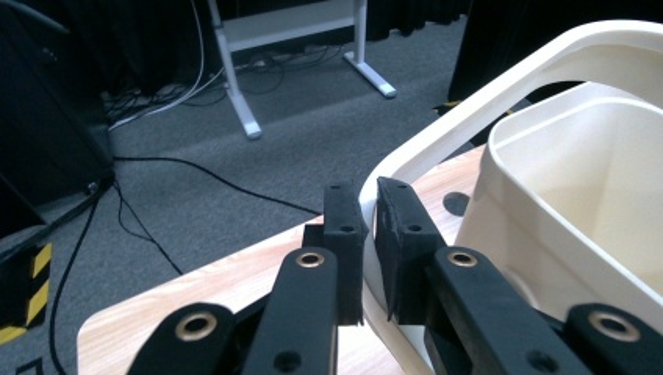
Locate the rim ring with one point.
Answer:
(469, 133)

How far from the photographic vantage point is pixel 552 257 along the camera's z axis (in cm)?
17.5

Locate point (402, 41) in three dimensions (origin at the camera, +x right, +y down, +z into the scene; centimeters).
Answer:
(46.3, -97.4, 223.5)

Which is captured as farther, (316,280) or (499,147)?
(499,147)

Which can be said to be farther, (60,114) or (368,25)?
(368,25)

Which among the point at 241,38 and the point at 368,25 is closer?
the point at 241,38

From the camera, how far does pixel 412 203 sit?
0.305 ft

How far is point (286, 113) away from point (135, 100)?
829 millimetres

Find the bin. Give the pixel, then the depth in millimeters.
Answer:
(577, 203), 301 millimeters

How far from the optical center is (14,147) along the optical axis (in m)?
1.072

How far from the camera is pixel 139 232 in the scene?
1257 millimetres

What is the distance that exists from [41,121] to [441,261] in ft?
4.629

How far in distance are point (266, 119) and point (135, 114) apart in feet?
2.241

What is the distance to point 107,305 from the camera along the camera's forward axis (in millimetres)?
1071

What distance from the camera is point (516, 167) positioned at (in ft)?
0.822

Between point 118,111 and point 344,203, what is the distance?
2.027 meters

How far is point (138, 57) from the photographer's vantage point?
1.684m

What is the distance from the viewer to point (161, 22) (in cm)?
164.2

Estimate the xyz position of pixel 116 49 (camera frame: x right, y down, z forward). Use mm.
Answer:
(-1059, -684, 1650)
